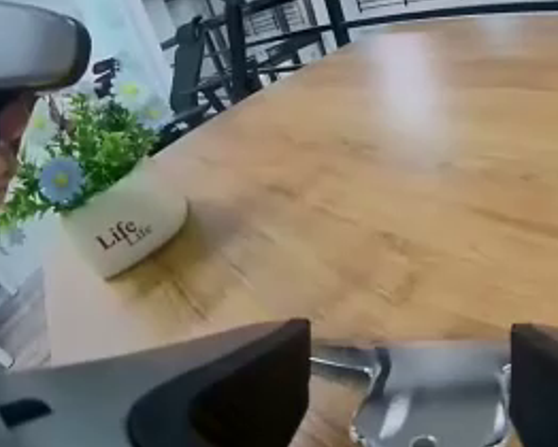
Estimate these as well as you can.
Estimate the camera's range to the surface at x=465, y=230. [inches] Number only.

7.5

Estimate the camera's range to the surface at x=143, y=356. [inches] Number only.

2.9

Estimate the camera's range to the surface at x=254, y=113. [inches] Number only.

22.1

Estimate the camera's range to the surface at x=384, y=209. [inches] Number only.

9.6

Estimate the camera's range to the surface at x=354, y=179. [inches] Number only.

11.4

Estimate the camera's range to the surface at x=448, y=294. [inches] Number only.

6.6

